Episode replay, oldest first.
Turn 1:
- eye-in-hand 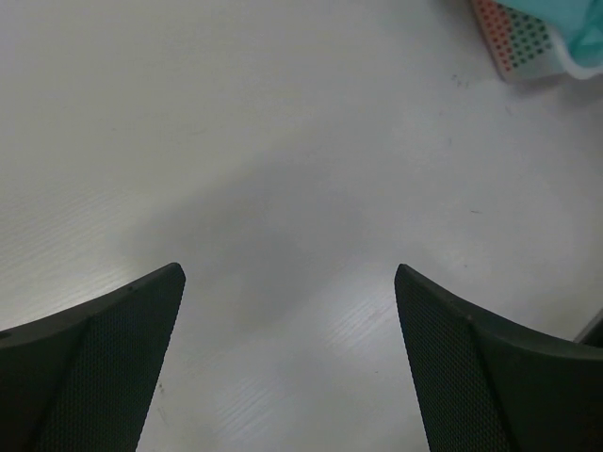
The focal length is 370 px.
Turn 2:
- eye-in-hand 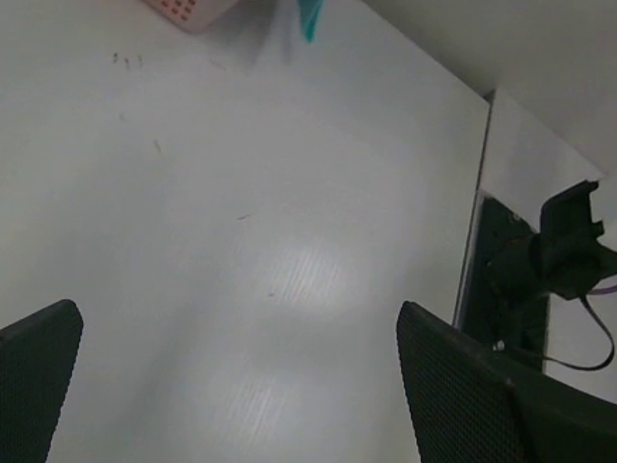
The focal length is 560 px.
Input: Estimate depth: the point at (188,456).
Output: 379 mm
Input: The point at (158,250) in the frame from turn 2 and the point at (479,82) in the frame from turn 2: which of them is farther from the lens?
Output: the point at (479,82) in the frame from turn 2
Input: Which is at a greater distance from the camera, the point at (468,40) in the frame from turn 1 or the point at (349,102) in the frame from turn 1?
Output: the point at (468,40) in the frame from turn 1
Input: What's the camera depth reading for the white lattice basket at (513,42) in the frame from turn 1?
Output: 452 mm
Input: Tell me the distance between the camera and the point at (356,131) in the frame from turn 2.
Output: 600 mm
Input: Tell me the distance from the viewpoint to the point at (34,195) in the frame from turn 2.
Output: 387 mm
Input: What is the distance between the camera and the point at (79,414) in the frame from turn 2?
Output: 349 mm
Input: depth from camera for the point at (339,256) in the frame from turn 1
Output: 402 mm
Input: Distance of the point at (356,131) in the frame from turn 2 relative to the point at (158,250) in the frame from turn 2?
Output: 270 mm
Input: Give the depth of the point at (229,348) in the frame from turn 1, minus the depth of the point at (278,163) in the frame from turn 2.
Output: -170 mm
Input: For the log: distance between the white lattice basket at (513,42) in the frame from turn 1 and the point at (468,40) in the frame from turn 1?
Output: 58 mm
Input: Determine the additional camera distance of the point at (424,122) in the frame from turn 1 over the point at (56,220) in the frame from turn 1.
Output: 142 mm
